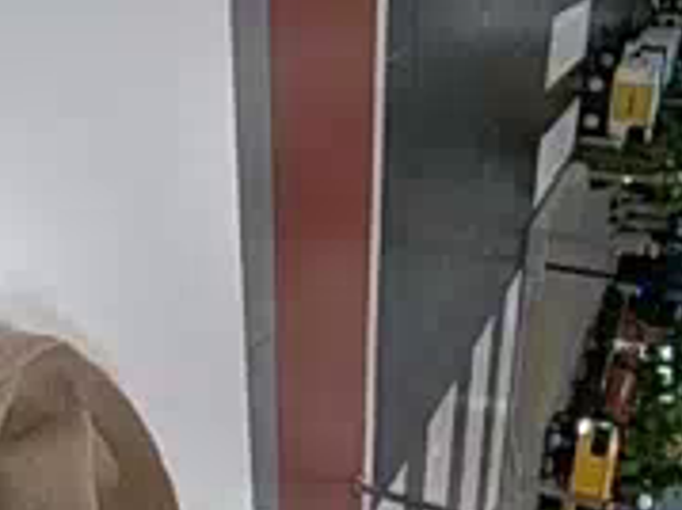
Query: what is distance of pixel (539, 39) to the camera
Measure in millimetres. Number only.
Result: 5893
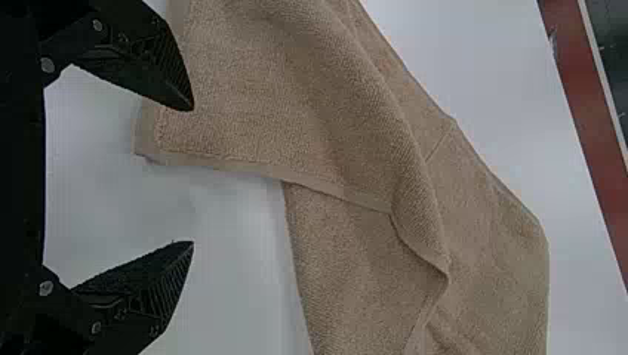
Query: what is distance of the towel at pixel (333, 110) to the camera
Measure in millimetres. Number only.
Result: 255
